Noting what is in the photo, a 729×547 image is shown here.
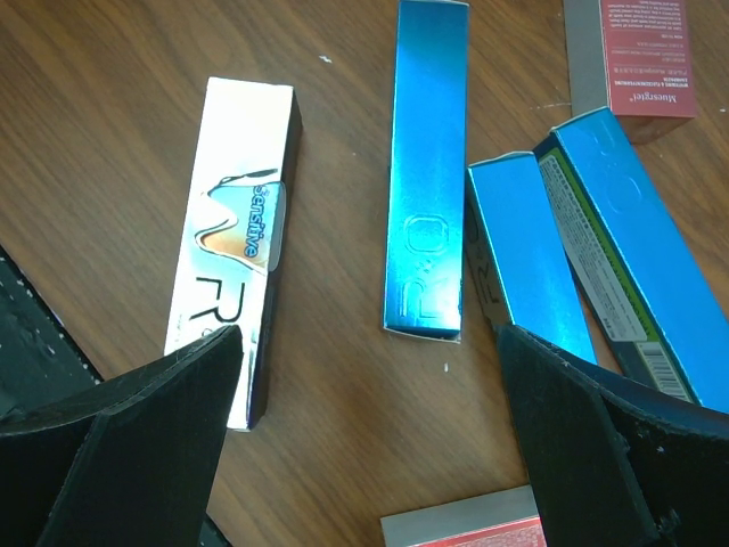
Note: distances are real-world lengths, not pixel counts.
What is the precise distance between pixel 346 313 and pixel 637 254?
16.8cm

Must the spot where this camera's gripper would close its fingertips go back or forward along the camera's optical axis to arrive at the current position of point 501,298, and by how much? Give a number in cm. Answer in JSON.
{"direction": "forward", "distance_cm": 9.1}

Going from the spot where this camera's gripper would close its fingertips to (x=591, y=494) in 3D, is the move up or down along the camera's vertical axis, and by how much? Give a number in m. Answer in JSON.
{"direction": "down", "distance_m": 0.023}

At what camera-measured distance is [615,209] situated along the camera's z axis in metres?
0.246

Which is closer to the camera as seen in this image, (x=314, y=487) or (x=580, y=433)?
(x=580, y=433)

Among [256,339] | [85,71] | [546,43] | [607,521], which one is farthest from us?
[546,43]

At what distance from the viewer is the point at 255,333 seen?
0.754 ft

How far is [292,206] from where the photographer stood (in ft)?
0.915

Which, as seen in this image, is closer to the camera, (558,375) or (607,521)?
(607,521)

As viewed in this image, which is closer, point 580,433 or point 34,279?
point 580,433

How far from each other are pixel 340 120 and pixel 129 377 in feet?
0.753

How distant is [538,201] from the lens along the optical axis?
24.2cm

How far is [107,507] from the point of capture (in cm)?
7.6

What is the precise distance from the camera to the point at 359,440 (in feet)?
0.875

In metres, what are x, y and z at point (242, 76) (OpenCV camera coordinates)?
(-0.084, -0.131, 0.286)

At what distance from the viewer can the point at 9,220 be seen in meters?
0.263

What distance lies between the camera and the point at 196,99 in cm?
28.1

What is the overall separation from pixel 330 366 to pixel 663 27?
0.289m

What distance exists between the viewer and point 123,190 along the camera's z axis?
271mm

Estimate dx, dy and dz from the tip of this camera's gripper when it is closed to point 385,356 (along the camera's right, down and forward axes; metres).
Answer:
(0.009, 0.028, 0.124)

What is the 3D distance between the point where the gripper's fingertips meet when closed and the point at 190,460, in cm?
6.5

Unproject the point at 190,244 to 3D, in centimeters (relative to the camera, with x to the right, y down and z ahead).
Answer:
(-9.5, -1.9, 23.2)

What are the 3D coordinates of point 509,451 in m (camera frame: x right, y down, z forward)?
(0.084, 0.105, 0.274)

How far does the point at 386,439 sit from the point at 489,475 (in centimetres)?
6.7

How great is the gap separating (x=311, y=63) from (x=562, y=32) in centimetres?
17.6

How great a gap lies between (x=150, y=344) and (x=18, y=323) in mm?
75

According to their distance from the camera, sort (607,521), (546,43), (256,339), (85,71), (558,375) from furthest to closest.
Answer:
(546,43) → (85,71) → (256,339) → (558,375) → (607,521)
